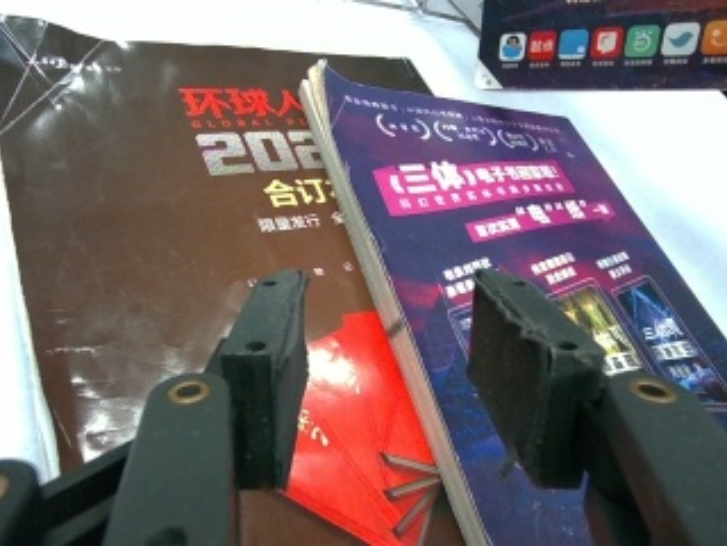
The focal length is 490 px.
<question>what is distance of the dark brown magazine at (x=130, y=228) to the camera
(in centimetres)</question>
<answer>The z-distance from the camera to the dark brown magazine at (x=130, y=228) is 16.3 cm.</answer>
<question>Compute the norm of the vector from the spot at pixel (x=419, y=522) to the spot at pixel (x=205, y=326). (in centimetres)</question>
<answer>Between the spot at pixel (x=419, y=522) and the spot at pixel (x=205, y=326), the distance is 8.8 cm.</answer>
